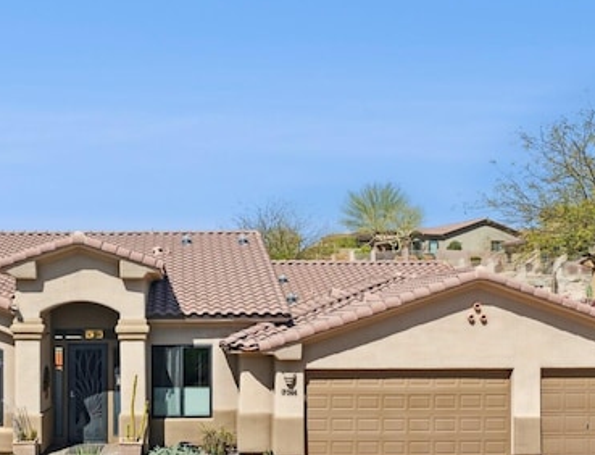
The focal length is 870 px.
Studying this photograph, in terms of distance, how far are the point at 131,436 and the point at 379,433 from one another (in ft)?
18.5

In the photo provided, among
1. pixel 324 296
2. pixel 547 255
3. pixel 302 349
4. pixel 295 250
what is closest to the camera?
pixel 302 349

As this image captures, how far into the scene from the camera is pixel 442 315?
2009 cm

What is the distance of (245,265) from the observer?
79.8 feet

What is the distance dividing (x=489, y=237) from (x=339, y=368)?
54.9m

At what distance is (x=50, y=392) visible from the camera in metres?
20.8

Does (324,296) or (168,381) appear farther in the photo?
(324,296)

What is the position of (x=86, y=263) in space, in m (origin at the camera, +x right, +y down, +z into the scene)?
(-4.95, 0.85, 20.15)

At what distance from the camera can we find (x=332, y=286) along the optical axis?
25.6 metres

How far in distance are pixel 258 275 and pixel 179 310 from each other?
323cm

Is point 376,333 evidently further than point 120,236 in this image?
No

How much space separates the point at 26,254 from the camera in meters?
19.7

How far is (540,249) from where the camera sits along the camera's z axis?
32805 millimetres

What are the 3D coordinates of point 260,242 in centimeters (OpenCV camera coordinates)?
(-112, 47, 2616)

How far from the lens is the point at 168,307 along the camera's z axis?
21101mm

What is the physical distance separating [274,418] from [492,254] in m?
42.5

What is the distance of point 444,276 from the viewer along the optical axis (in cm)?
2128

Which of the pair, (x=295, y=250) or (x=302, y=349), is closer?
(x=302, y=349)

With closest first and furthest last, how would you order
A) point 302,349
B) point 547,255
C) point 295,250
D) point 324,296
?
1. point 302,349
2. point 324,296
3. point 547,255
4. point 295,250

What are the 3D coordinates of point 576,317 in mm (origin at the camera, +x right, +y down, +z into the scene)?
(6445, 2078, 20239)

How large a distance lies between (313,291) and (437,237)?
46.3 m

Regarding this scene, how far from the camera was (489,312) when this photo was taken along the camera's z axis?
2016 centimetres

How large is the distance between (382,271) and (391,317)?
712cm
